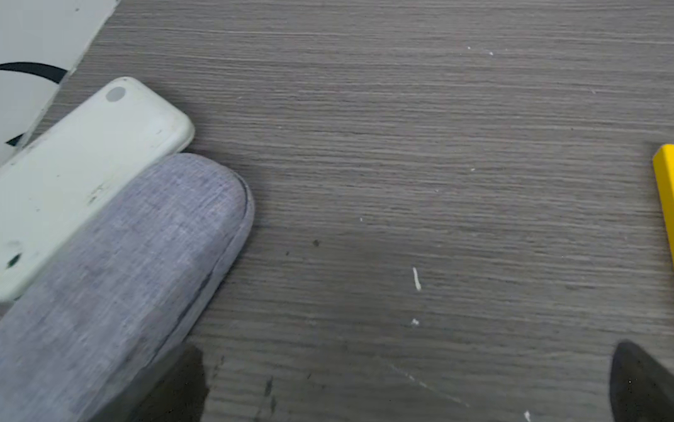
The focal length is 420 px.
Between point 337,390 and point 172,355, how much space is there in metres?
0.111

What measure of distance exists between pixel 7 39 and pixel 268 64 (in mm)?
206

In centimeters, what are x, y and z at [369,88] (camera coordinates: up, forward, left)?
(7.3, 26.0, -2.1)

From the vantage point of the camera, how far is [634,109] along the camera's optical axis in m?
0.221

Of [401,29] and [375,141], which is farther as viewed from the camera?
[401,29]

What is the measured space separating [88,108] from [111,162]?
0.045 m

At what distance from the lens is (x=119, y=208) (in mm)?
217

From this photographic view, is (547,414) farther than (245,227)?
No

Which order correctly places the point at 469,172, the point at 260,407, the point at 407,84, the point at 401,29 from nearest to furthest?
the point at 260,407
the point at 469,172
the point at 407,84
the point at 401,29

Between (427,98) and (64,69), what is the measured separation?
31.7cm

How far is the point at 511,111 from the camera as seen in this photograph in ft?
0.770

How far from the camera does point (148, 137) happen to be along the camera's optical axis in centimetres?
24.2

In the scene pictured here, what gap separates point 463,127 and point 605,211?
8.5 cm

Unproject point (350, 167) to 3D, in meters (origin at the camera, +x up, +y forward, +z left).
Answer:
(0.024, 0.238, -0.009)

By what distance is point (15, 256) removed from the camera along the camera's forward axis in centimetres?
22.6

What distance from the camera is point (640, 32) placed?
0.242 meters

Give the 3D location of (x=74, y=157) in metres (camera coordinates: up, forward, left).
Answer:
(0.029, 0.247, 0.139)

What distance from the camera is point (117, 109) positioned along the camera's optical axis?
0.256m

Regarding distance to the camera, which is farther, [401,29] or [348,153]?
[401,29]

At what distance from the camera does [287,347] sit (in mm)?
206

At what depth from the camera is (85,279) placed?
0.672 feet

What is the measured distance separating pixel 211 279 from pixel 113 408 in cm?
12.6

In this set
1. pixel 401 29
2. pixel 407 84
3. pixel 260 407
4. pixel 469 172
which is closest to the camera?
pixel 260 407
